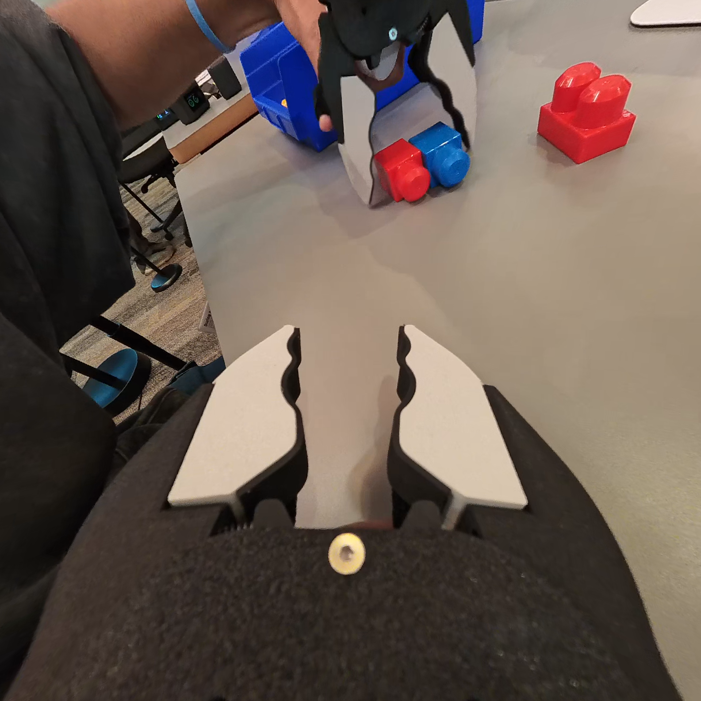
In the depth comparison of the point at x=61, y=165 and the point at x=163, y=182, the closer one is the point at x=61, y=165.
Of the point at x=89, y=312 and the point at x=240, y=345, the one with the larger depth is the point at x=89, y=312.
From the lens, the point at x=26, y=26 is about 23.4 centimeters away.
The range from the camera to the point at x=29, y=319 is 22.8 centimeters.
The z-distance from the camera to the point at x=614, y=14 is 30.3 centimeters.
From the point at x=89, y=312 to the point at x=240, y=345 it is 19.4 centimeters.
